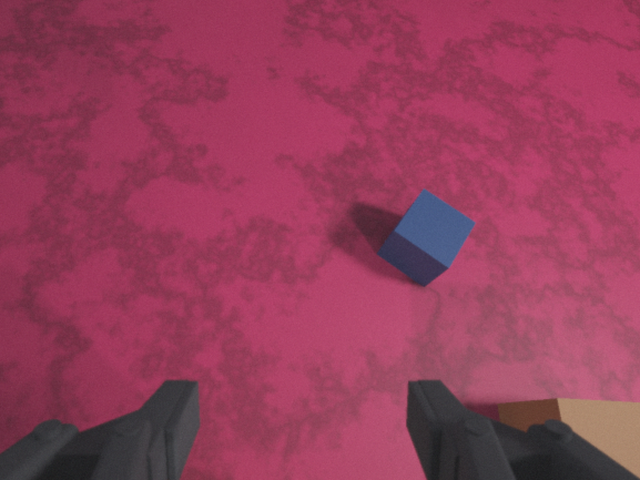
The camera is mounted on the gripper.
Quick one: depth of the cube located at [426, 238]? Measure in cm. approx. 22.2 cm
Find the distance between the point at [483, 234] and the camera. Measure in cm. approx. 26.9 cm
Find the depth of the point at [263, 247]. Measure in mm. approx. 241 mm
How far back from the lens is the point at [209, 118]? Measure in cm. approx. 27.0 cm
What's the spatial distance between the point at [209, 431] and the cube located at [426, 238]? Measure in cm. approx. 14.2 cm
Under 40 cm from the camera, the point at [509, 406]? yes
